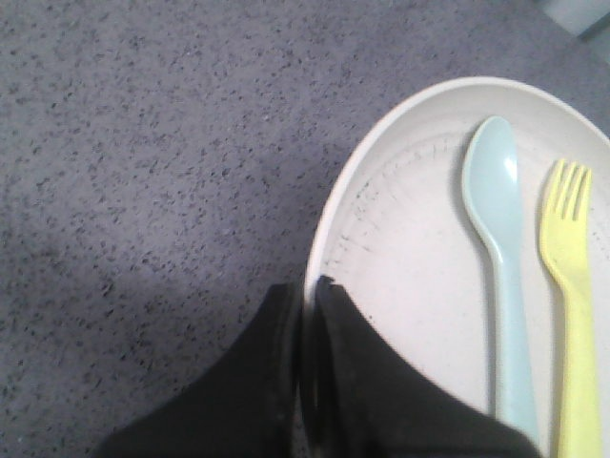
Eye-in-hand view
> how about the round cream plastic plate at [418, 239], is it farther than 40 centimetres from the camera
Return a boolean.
False
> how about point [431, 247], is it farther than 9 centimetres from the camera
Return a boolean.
True
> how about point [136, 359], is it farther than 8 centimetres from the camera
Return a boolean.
True
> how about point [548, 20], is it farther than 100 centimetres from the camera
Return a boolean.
False
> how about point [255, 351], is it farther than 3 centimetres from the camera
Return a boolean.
True
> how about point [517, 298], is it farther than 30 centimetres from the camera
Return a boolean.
False
